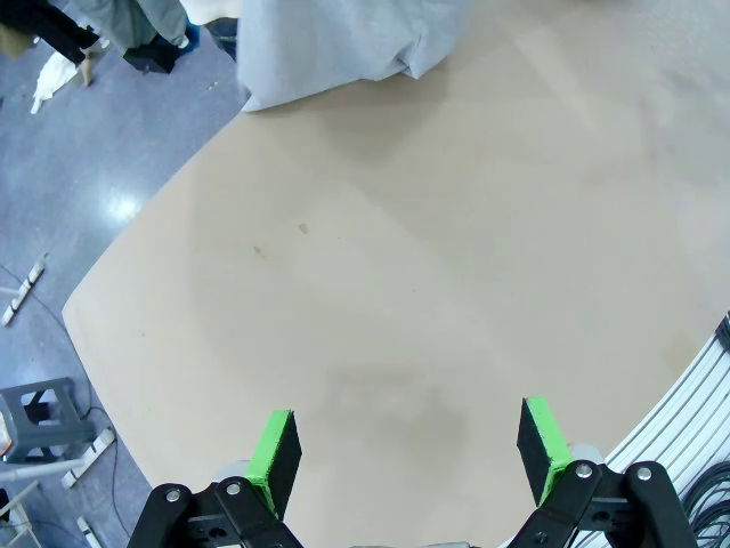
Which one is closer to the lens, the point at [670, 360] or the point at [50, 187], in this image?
the point at [670, 360]

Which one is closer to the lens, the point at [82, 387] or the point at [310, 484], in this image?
the point at [310, 484]

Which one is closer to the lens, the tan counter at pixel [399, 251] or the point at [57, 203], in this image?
the tan counter at pixel [399, 251]

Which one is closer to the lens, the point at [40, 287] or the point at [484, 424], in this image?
the point at [484, 424]

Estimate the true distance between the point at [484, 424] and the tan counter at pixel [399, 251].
7.5 inches

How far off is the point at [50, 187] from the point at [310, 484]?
84.5 inches

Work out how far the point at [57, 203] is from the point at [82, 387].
36.3 inches

